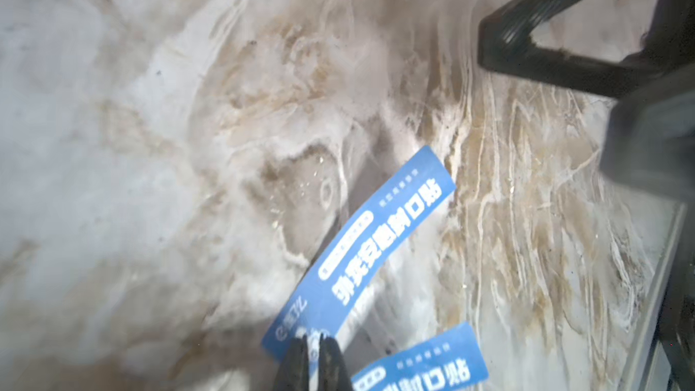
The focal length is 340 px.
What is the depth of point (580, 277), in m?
0.20
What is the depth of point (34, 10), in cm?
8.0
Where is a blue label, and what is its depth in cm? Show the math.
Position in the image: (313, 315)
Edges: (277, 359), (438, 160)
Size in the image = √((438 − 277)² + (359 − 160)²) = 256 px
Real size ≈ 7.7 cm
Depth = focal length × real size / size in the image = 340 × 7.7 / 256 = 10.2 cm
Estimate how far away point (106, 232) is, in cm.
8.0
